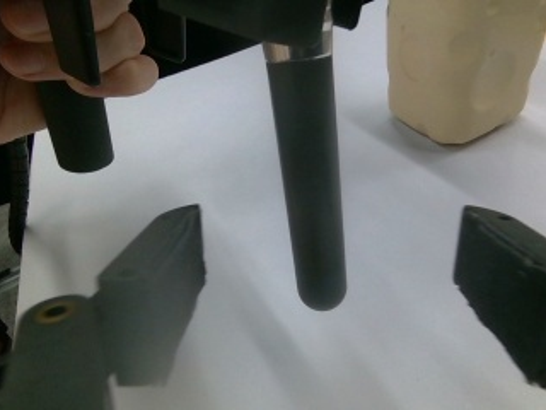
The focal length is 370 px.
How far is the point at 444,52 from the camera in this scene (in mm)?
219

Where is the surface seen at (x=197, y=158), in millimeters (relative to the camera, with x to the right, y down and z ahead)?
(-66, -41, 328)

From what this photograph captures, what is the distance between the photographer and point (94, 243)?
27.5 centimetres

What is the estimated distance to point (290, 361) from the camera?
18.0 cm

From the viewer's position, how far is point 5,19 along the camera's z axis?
0.126 meters

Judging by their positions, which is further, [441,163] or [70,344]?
[441,163]

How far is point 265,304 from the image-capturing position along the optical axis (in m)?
0.206

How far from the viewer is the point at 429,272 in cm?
19.7

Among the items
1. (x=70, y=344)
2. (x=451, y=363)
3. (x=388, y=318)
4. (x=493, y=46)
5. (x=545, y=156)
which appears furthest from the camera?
(x=545, y=156)

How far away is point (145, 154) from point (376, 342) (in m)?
0.268

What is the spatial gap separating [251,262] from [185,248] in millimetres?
151

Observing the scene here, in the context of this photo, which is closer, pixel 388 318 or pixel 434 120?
pixel 388 318

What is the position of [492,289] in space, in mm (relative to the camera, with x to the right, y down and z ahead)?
(49, 19, 79)

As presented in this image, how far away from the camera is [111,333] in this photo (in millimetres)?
67

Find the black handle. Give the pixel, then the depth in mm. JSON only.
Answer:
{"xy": [306, 190], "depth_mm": 100}

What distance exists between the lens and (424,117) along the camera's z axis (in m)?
0.263

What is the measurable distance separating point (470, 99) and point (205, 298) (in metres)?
0.210

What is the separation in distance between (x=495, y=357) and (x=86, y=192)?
0.319m
